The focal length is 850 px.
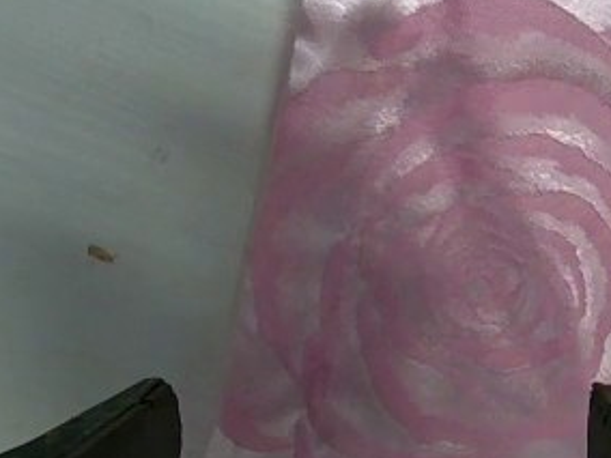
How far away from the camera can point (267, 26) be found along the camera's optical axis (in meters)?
0.200

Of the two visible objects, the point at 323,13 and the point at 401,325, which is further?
the point at 401,325

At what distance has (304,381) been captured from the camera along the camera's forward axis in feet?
0.744

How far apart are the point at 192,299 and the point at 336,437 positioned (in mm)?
56

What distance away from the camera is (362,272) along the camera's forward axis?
0.217 m

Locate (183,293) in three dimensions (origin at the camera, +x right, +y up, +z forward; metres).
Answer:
(-0.030, -0.017, 0.219)

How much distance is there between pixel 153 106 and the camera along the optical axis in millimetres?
205

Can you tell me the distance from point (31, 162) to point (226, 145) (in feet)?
0.150

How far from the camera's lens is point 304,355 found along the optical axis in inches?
8.85

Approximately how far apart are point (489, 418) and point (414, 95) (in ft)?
0.300

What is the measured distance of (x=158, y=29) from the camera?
0.656 ft

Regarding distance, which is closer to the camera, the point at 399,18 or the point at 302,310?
the point at 399,18

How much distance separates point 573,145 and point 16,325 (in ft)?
0.484

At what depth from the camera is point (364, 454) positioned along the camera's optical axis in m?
0.234

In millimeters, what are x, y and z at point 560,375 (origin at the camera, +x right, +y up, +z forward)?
(70, -40, 223)

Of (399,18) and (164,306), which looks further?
(164,306)

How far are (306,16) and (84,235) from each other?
7.5cm

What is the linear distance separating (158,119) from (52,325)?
0.061 m

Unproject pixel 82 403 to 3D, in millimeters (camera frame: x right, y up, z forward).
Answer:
(-59, -46, 229)

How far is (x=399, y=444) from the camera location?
23.3 cm

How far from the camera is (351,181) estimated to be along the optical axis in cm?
21.0
